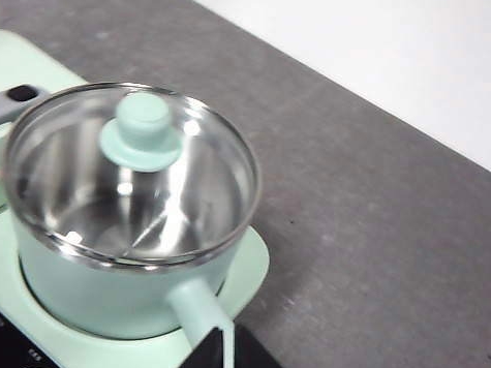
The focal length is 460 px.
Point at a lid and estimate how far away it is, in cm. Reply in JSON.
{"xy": [180, 197], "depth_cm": 34.0}
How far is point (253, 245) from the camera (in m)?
0.39
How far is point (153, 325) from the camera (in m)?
0.30
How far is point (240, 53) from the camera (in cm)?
68.7
